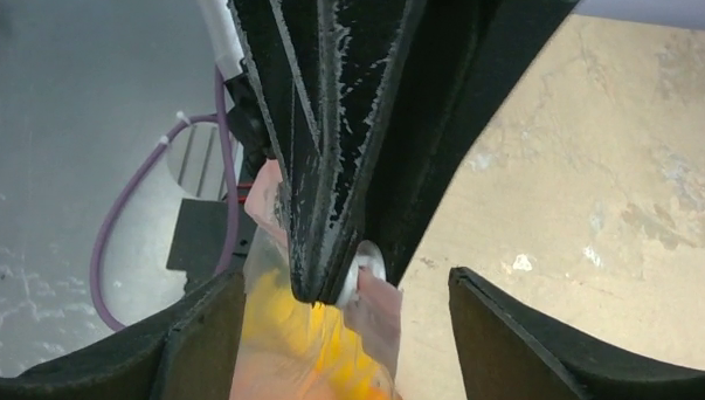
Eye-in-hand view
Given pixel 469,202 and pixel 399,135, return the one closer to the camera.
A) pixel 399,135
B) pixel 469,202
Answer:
A
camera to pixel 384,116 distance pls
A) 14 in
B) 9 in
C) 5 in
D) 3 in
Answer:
D
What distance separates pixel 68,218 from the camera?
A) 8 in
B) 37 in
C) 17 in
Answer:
C
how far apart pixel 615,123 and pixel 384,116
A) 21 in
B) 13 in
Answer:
A
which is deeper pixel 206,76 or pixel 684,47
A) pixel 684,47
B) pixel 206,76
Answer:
A
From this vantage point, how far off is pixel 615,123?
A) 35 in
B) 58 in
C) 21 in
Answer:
C
